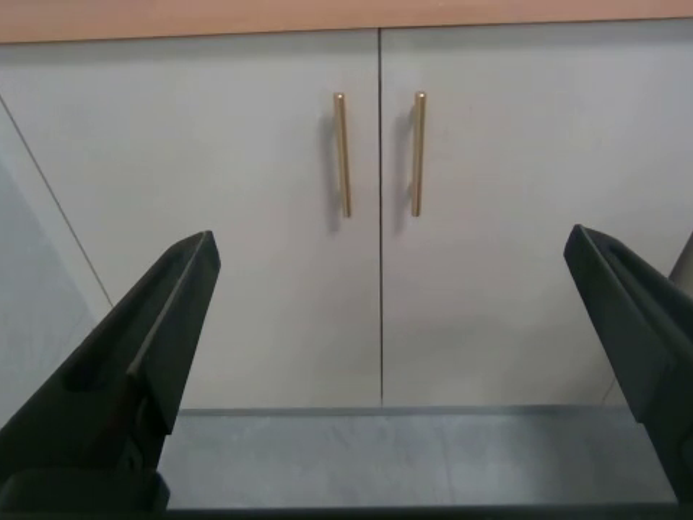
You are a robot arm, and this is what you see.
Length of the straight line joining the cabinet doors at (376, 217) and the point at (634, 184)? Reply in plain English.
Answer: The distance from the cabinet doors at (376, 217) to the point at (634, 184) is 30.6 cm.
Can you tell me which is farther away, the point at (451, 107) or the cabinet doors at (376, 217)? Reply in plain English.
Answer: Comparing the point at (451, 107) with the cabinet doors at (376, 217), the object at greater depth is the cabinet doors at (376, 217).
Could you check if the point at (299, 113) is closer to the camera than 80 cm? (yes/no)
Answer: Yes
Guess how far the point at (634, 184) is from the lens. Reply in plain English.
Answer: The estimated depth of the point at (634, 184) from the camera is 53.9 cm.
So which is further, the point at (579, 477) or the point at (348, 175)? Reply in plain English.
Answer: Of the point at (579, 477) and the point at (348, 175), the one sitting further away is the point at (579, 477).
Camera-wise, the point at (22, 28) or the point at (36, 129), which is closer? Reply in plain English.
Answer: Between the point at (22, 28) and the point at (36, 129), the one that comes first in depth is the point at (22, 28).
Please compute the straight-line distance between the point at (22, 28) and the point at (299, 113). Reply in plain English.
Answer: A straight line from the point at (22, 28) to the point at (299, 113) would be 26.2 cm long.
